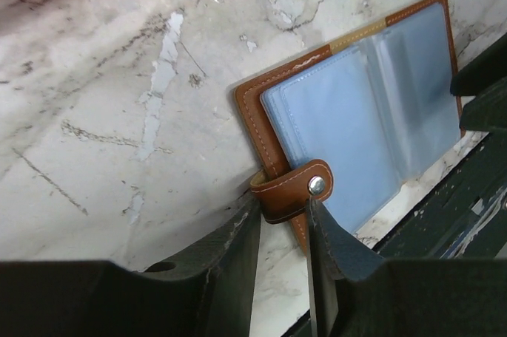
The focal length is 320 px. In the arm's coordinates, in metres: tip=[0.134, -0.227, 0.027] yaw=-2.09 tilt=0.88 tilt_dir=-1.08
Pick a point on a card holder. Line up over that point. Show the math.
Card holder: pixel (343, 110)
Spot straight below the gripper: (284, 206)
Gap right in the picture: about 0.039 m
Gap up in the picture: about 0.044 m
Picture right, in the arm's axes = (cos(yaw), sin(yaw)) = (cos(-2.09), sin(-2.09)) = (-0.496, -0.868)
Picture up, in the arm's axes = (-sin(yaw), cos(yaw)) = (0.868, -0.496)
Move = gap right * picture right + gap up * picture up = 0.039 * (-0.496, -0.868) + 0.044 * (0.868, -0.496) = (0.019, -0.056) m
New position = tip + move = (0.134, -0.227) + (0.019, -0.056) = (0.153, -0.283) m
Length of the move = sqrt(0.019^2 + (-0.056)^2) = 0.059 m
Lined up before moving (within 0.02 m)? 0.059 >= 0.02, so no
